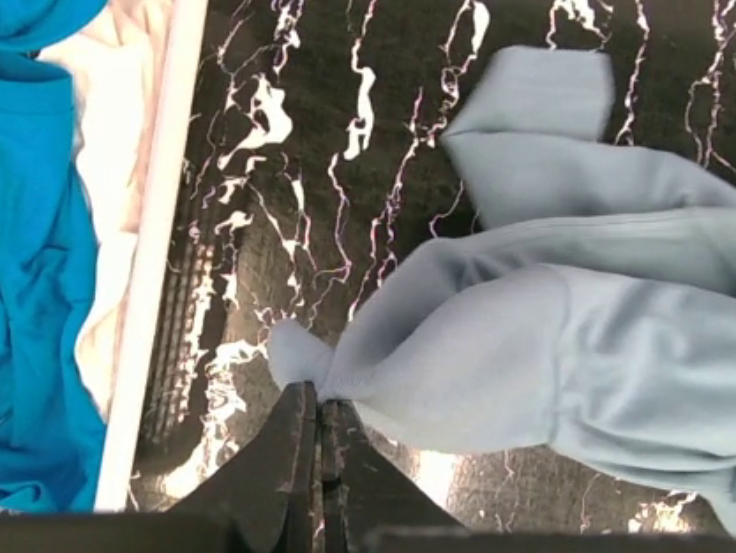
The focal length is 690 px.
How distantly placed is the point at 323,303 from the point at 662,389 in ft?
0.611

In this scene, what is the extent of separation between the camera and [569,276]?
0.325 m

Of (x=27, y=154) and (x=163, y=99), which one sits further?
(x=27, y=154)

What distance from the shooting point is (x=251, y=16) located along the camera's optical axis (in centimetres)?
39.5

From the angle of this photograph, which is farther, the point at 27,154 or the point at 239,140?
the point at 239,140

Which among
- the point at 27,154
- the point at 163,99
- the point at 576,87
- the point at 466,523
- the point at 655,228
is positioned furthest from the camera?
the point at 576,87

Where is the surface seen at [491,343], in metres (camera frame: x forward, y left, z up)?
(0.304, -0.054, -0.030)

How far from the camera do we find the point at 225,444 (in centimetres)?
40.8

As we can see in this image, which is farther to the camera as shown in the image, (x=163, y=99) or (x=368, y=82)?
(x=368, y=82)

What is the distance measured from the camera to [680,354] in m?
0.321

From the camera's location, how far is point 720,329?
31.8 cm

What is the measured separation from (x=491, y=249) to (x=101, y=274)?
19.4cm

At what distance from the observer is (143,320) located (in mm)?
301

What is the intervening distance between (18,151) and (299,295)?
167mm

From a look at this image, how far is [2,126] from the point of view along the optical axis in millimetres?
316

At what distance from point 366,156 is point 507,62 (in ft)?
0.308

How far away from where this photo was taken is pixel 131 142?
0.335 meters

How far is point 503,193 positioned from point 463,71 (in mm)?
79

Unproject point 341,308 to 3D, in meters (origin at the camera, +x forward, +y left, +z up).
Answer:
(0.407, 0.016, -0.019)

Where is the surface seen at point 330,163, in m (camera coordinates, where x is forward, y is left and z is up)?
(0.402, 0.022, 0.065)

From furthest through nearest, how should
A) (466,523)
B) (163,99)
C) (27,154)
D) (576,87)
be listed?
(576,87)
(27,154)
(163,99)
(466,523)

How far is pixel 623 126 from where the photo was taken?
0.408 m

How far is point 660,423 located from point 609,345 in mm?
45
